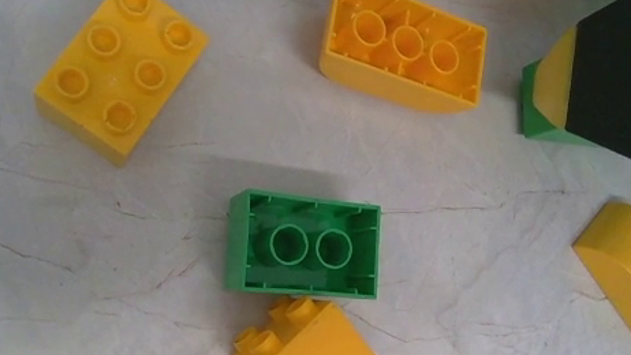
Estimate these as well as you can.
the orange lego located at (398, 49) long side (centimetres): 6
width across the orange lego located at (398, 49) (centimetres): 4
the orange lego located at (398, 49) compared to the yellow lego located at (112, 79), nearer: yellow lego
